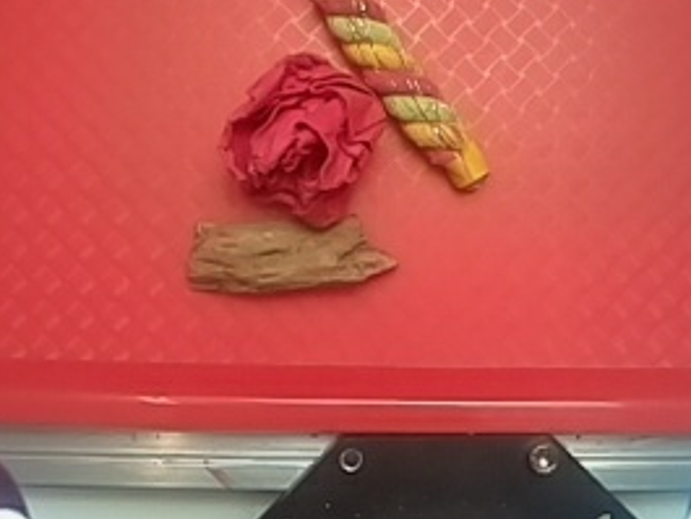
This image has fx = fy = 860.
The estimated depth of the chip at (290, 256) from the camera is 0.269m.
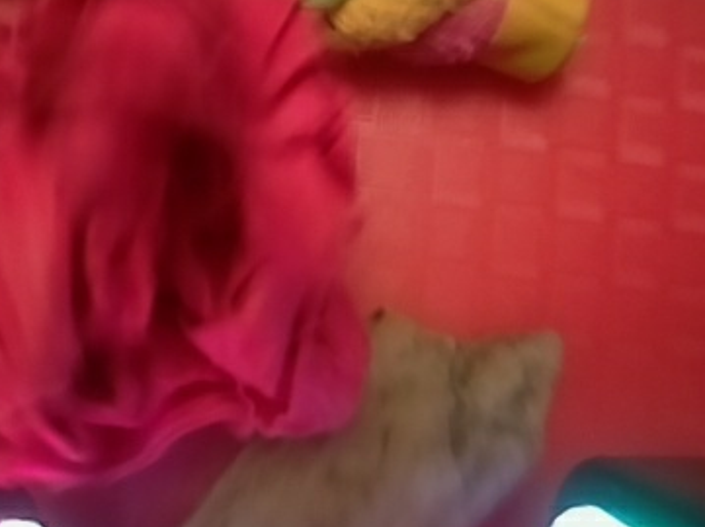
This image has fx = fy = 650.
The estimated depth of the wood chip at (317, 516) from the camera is 0.068m.
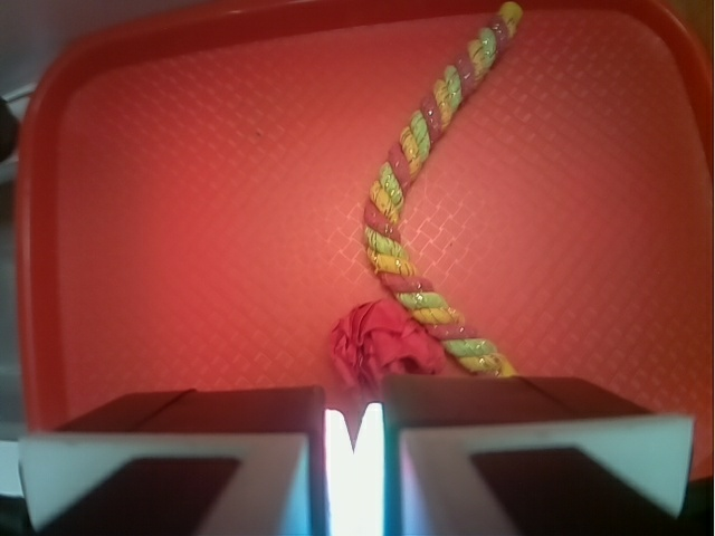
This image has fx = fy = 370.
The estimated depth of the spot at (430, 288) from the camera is 0.173m.
